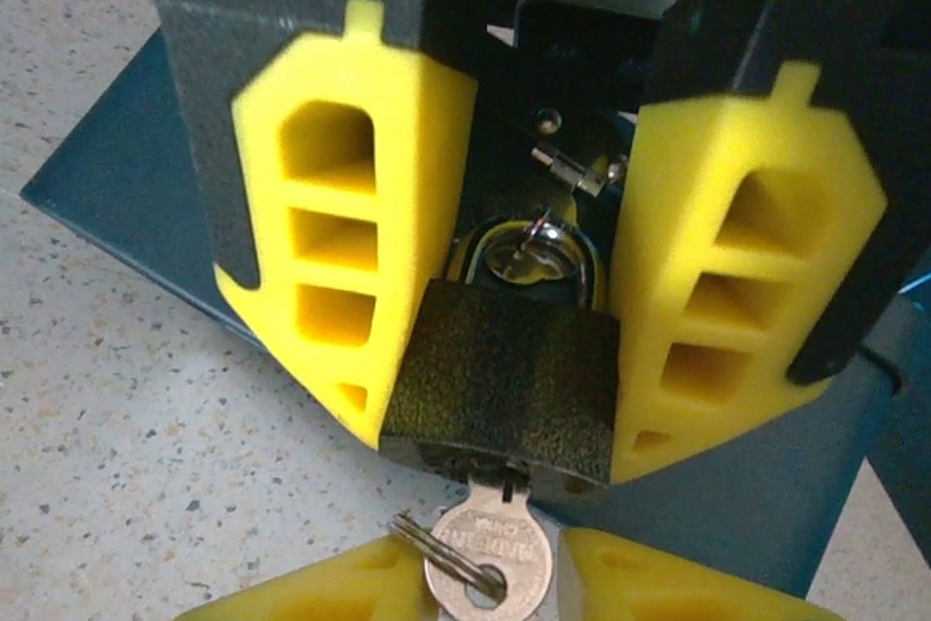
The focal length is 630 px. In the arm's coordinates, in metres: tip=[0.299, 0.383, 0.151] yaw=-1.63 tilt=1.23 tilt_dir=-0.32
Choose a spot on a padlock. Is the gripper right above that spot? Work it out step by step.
Padlock: at (502, 387)
Going straight down, the gripper lands at: (498, 559)
Error right in the picture ≈ -0.015 m
Error up in the picture ≈ 0.013 m
Picture right, in the arm's axes = (cos(yaw), sin(yaw)) = (cos(-1.63), sin(-1.63)) = (-0.059, -0.998)
Picture up, in the arm's axes = (-sin(yaw), cos(yaw)) = (0.998, -0.059)
Move = error right × picture right + error up × picture up = -0.015 × (-0.059, -0.998) + 0.013 × (0.998, -0.059) = (0.014, 0.014) m
Target = tip + move = (0.299, 0.383) + (0.014, 0.014) = (0.313, 0.397) m
Distance to move = √(0.014² + 0.014²) = 0.01980 m
Lined up (within 0.02 m)? 0.01980 < 0.02, so yes
